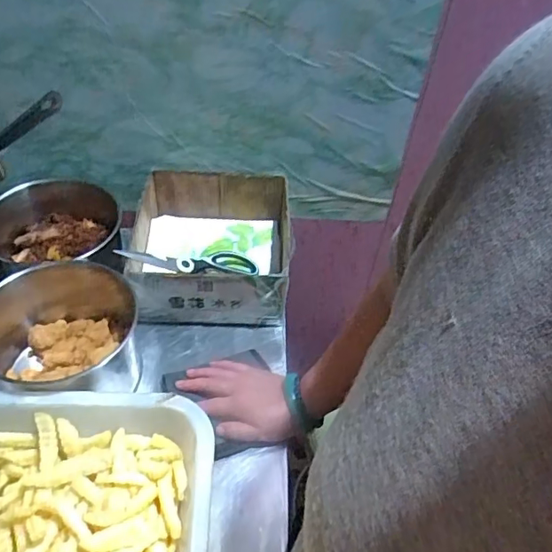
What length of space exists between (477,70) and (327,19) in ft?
0.739

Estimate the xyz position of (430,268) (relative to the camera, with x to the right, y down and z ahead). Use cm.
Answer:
(7.4, -0.4, 24.7)

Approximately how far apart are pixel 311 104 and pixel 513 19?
0.905ft

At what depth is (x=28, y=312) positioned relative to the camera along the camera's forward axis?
2.159 feet

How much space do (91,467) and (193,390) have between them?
14.8 centimetres

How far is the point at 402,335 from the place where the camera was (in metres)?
0.251

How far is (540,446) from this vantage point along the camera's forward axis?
0.187 m

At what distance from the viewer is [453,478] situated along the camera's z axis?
0.210 m

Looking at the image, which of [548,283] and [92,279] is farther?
[92,279]

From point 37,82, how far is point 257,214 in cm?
35.7

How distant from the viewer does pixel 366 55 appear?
65.0 cm

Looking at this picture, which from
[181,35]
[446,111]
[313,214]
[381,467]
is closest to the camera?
[381,467]

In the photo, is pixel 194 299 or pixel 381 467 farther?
pixel 194 299

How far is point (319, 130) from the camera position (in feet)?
2.398

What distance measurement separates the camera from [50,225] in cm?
77.4

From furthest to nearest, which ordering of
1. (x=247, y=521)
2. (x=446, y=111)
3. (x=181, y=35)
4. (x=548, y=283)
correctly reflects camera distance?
1. (x=446, y=111)
2. (x=181, y=35)
3. (x=247, y=521)
4. (x=548, y=283)

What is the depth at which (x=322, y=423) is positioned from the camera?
1.968 ft

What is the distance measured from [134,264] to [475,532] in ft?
1.800

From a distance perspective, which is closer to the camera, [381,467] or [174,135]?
[381,467]

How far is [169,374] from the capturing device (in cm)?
65.5

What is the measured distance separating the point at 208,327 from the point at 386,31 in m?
0.439

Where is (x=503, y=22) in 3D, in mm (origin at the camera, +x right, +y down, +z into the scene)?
(291, -323, 665)

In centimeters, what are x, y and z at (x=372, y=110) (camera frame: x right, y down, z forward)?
(13.2, -22.7, 71.4)
